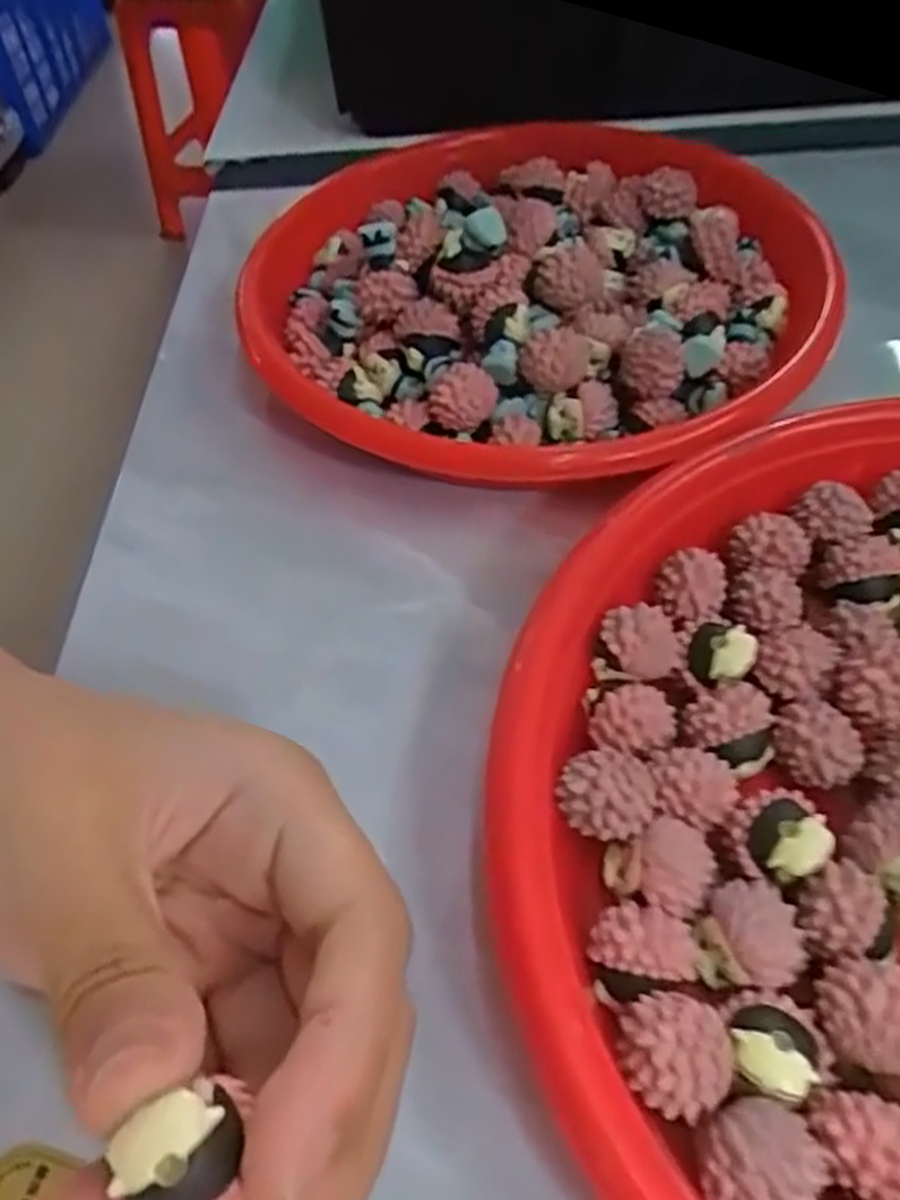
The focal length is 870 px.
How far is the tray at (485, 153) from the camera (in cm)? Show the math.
Opposite edges: (233, 303), (845, 303)
Physical span ≈ 20.8 cm
Apparent span = 845 - 233 = 612 px
Distance = focal length * physical span / apparent span = 870 * 20.8 / 612 = 29.6 cm
